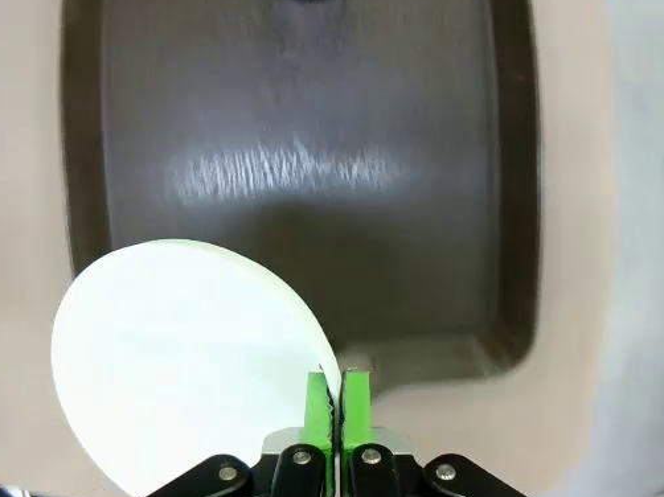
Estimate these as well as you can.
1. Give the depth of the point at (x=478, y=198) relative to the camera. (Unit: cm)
28.6
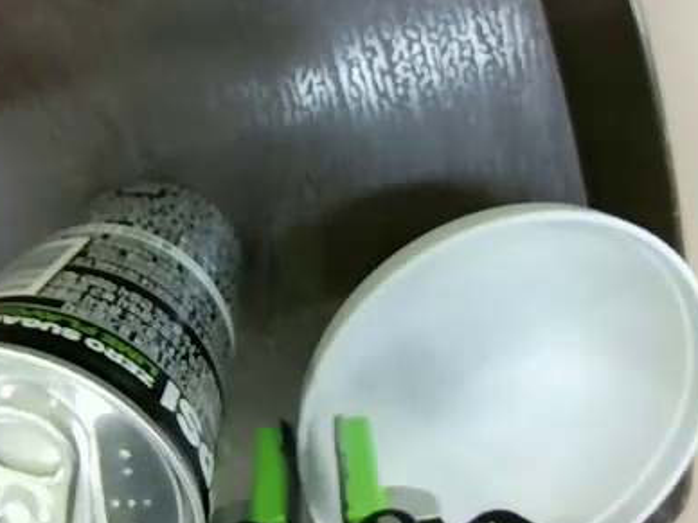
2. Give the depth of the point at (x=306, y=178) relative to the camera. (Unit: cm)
18.0
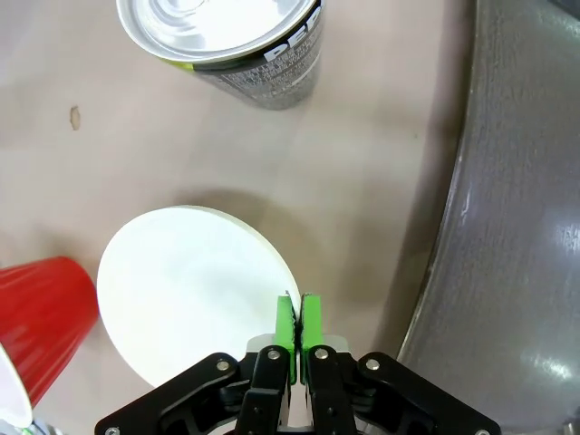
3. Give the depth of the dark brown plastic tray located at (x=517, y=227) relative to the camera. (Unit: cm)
17.0
